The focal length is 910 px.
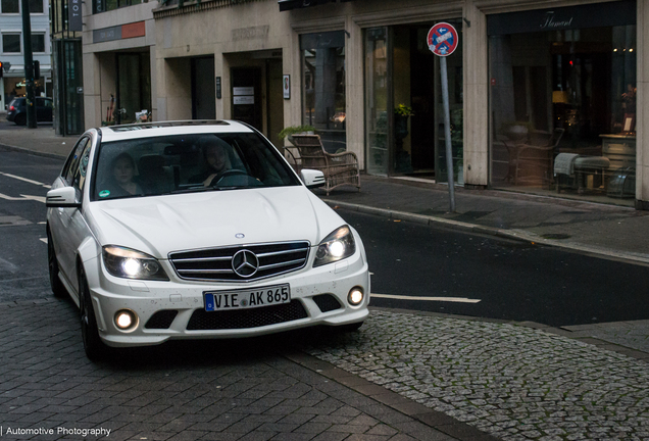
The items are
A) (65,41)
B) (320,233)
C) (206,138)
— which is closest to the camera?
(320,233)

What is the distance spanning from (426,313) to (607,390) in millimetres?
2264

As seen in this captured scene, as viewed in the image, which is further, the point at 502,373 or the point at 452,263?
the point at 452,263

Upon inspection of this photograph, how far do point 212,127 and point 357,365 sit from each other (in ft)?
8.93

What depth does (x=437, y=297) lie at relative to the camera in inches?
311

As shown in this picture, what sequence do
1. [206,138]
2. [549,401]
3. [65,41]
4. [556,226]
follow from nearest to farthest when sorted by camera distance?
[549,401]
[206,138]
[556,226]
[65,41]

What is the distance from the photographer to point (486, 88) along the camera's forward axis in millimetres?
16406

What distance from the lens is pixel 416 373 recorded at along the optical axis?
5477 millimetres

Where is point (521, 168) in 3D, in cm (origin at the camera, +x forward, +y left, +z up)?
(1585, -344, 90)

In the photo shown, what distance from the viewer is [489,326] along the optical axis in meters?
6.61

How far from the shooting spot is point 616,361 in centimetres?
561

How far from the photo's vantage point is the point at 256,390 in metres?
5.33

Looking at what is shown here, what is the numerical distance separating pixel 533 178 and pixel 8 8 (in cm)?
6387

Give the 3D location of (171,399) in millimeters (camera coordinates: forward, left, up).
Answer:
(5203, 872, -1024)

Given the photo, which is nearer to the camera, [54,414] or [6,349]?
[54,414]

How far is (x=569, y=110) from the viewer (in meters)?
14.7

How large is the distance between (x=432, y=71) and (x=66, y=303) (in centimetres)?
1261

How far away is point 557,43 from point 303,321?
10.3 metres

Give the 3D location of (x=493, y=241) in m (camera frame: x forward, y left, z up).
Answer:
(11.27, -2.09, -0.26)

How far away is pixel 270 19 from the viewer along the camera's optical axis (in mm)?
23406

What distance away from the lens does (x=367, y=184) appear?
18141mm

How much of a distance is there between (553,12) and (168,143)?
365 inches

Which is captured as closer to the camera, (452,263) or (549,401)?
(549,401)
